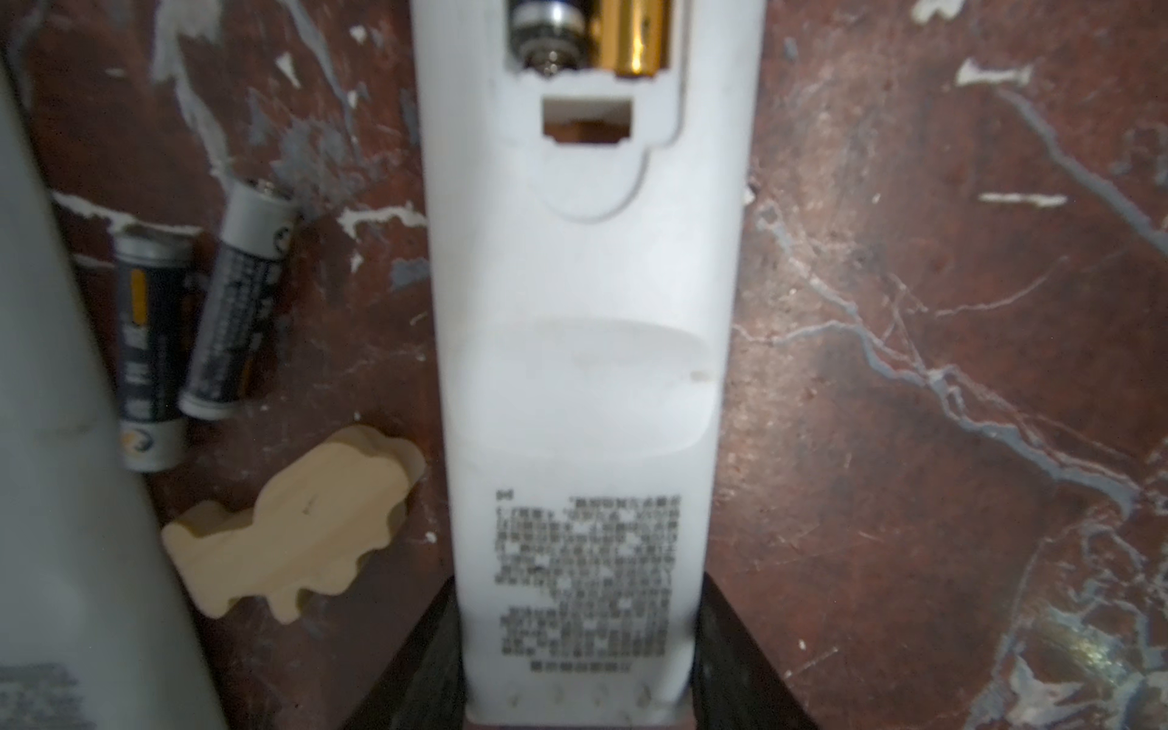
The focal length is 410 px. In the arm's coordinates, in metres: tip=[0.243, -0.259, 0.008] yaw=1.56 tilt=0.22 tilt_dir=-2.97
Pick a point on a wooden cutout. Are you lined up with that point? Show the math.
Wooden cutout: pixel (326, 513)
Spot straight below the gripper: (578, 600)
Error right in the picture ≈ -0.051 m
Error up in the picture ≈ 0.025 m
Picture right, in the arm's axes = (cos(yaw), sin(yaw)) = (cos(1.56), sin(1.56)) = (0.011, 1.000)
Picture up, in the arm's axes = (-sin(yaw), cos(yaw)) = (-1.000, 0.011)
Move = error right * picture right + error up * picture up = -0.051 * (0.011, 1.000) + 0.025 * (-1.000, 0.011) = (-0.026, -0.051) m
New position = tip + move = (0.243, -0.259) + (-0.026, -0.051) = (0.217, -0.310) m
Length of the move = sqrt((-0.026)^2 + (-0.051)^2) = 0.057 m
Lined up (within 0.02 m)? 0.057 >= 0.02, so no
